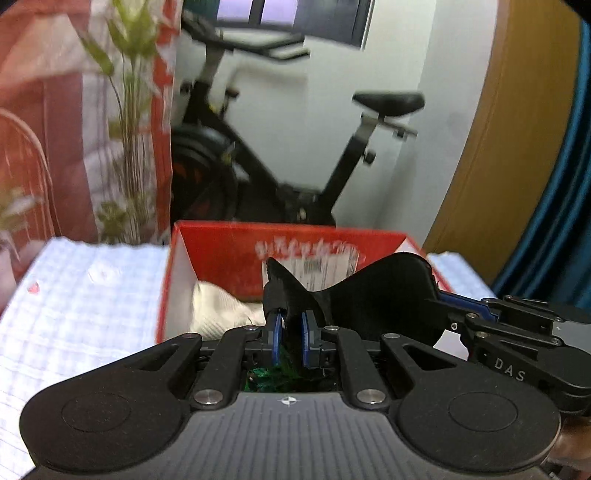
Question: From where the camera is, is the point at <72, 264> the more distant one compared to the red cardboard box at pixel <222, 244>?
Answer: Yes

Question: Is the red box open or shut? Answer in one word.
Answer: Open

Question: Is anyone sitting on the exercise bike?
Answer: No, nobody is.

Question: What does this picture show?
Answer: A black gripper holds a soft black item in front of a red box on a table with a checked cloth, with an exercise bike in the background.

